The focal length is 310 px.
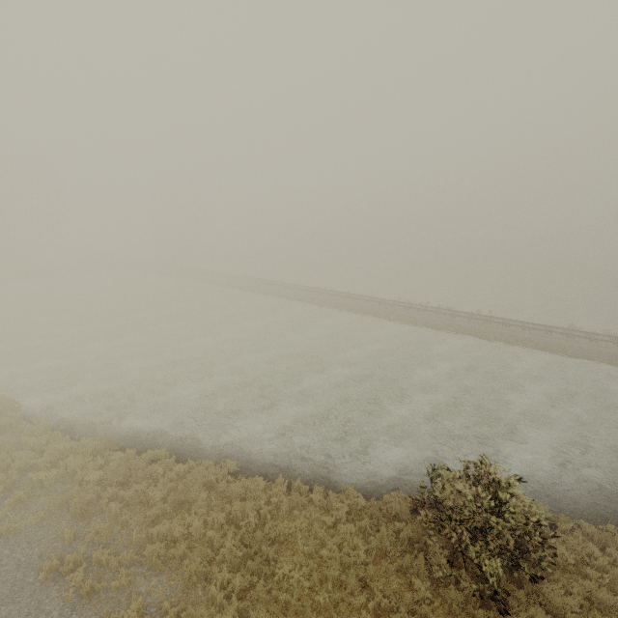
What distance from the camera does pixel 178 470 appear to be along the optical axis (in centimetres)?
1079

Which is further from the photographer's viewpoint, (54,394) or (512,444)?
(54,394)

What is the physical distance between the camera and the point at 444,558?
793cm

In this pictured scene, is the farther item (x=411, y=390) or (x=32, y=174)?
(x=32, y=174)

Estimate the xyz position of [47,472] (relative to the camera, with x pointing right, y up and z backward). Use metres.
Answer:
(-8.99, -5.63, -10.63)

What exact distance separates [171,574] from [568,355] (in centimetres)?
2693

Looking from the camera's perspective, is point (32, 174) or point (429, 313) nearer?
point (429, 313)

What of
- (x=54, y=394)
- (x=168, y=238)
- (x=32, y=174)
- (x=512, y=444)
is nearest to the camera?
(x=512, y=444)

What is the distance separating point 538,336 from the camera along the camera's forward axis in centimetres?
2458

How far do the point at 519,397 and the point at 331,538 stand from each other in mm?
13911

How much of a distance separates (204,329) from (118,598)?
2071 centimetres

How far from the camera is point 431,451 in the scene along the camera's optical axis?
1284 cm

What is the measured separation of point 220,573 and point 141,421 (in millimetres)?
8549

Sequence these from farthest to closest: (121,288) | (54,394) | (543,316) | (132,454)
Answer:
1. (121,288)
2. (543,316)
3. (54,394)
4. (132,454)

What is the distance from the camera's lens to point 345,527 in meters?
8.89

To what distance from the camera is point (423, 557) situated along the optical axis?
7926 mm

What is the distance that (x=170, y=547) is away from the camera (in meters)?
8.54

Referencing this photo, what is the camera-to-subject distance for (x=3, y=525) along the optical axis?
859 cm

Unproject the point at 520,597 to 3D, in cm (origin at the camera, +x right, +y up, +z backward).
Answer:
(500, -680, -729)

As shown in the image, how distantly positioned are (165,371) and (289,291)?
66.7 ft

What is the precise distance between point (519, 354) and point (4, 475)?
2857 centimetres
